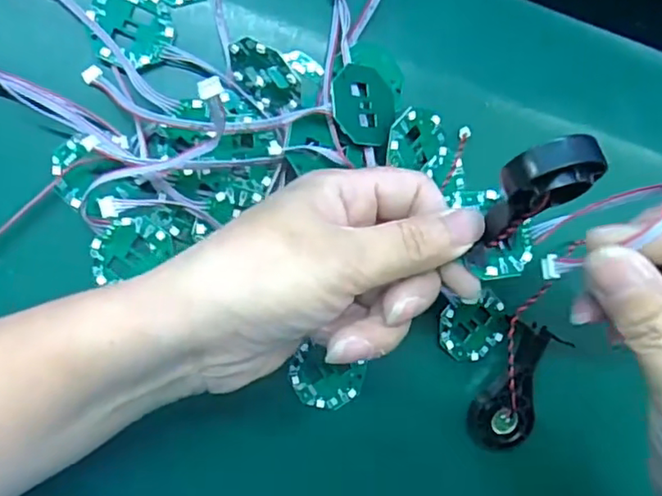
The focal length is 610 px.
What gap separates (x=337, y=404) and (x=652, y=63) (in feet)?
0.743

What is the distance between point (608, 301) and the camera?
0.604ft

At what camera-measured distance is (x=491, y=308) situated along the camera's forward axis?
0.953ft

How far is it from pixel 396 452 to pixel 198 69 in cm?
19.5

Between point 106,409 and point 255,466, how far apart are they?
0.326 ft

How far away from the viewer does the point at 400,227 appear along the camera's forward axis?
0.207m

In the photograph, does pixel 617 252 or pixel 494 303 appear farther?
pixel 494 303

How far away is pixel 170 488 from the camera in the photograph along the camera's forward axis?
274 millimetres

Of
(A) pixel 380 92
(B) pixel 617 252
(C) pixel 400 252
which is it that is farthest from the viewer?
(A) pixel 380 92

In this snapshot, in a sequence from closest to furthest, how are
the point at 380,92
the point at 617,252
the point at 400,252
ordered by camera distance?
the point at 617,252
the point at 400,252
the point at 380,92

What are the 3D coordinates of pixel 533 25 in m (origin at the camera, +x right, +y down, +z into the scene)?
(0.096, -0.105, 0.289)

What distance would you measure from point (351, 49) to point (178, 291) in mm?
139

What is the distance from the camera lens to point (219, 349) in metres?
0.195

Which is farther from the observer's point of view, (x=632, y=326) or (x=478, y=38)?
(x=478, y=38)

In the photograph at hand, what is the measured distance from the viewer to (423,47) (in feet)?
0.918

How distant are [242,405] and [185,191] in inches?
4.00

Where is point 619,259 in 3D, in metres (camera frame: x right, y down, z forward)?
(0.084, 0.003, 0.177)

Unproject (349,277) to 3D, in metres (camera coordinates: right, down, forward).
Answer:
(0.006, 0.009, 0.195)

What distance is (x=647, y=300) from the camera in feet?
0.588

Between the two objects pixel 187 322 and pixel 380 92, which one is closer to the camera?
pixel 187 322

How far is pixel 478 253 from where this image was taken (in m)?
0.218

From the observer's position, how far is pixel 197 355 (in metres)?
0.194

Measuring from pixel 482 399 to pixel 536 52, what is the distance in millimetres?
168
